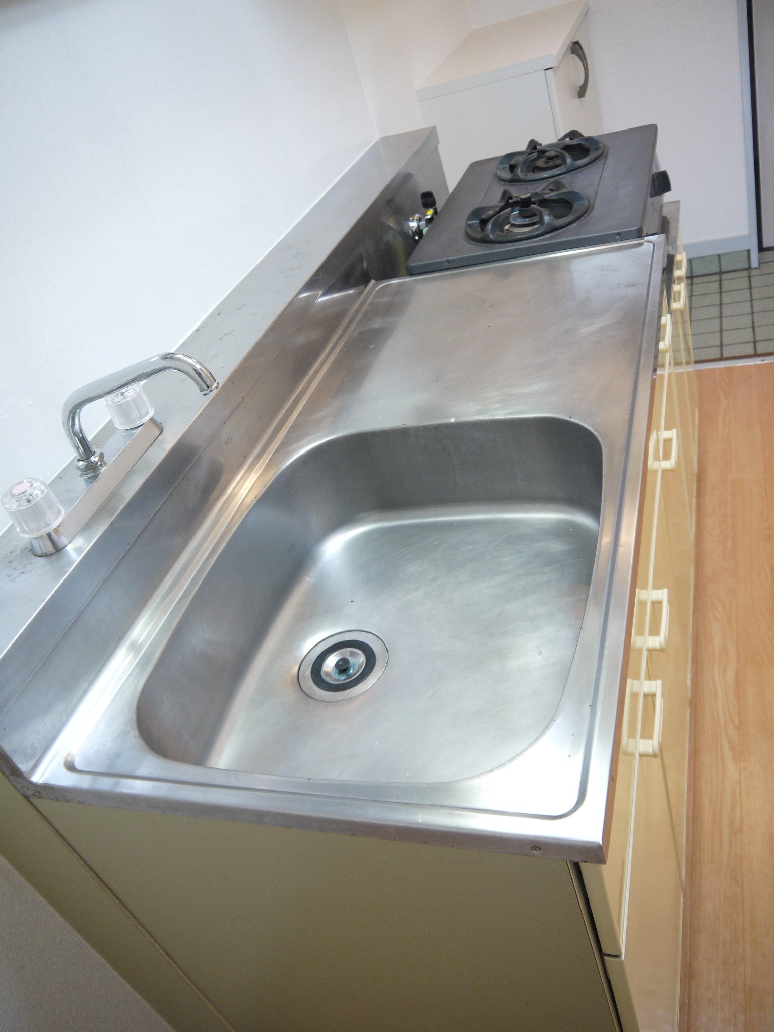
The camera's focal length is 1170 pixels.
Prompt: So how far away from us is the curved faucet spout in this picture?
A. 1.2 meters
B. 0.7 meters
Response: A. 1.2 meters

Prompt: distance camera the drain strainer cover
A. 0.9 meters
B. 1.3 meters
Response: B. 1.3 meters

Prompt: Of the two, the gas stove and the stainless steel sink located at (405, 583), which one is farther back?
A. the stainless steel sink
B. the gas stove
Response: B. the gas stove

